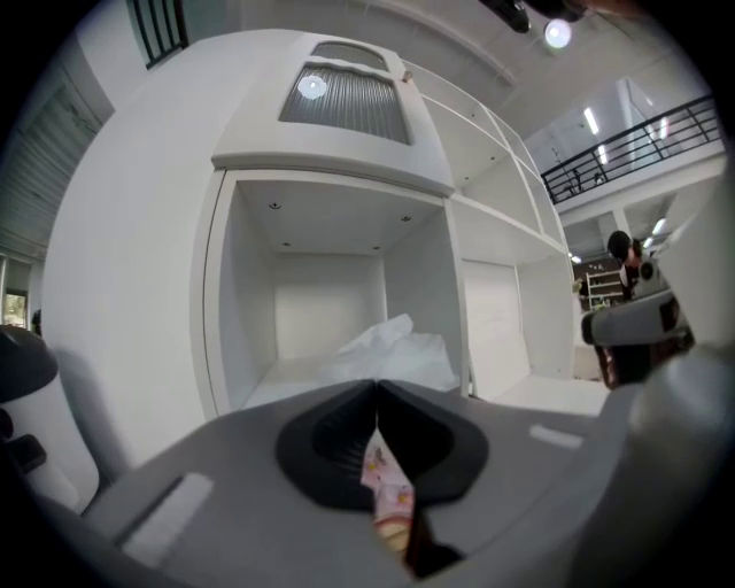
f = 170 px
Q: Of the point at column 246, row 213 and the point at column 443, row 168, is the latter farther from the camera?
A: Yes
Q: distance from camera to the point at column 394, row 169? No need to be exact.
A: 18 cm
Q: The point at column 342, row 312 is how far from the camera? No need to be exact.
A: 40 cm
